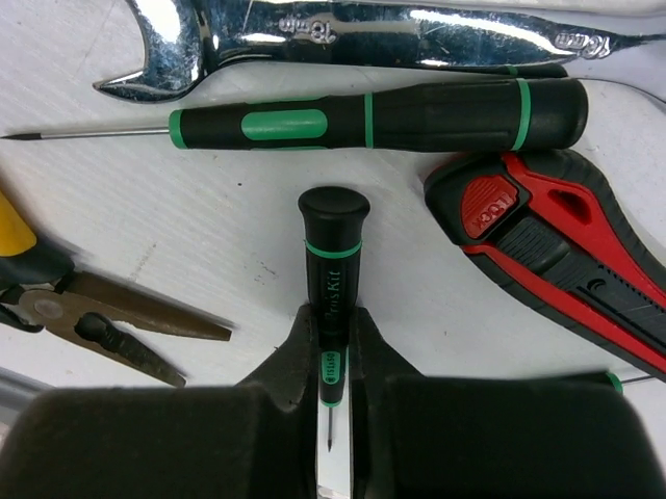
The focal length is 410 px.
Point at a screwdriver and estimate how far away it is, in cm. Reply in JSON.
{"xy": [495, 114], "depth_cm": 9.3}
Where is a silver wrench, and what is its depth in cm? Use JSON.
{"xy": [193, 36], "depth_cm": 9.2}
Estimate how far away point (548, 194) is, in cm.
10.1
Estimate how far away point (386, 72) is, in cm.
9.8
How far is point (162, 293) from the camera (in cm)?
14.1
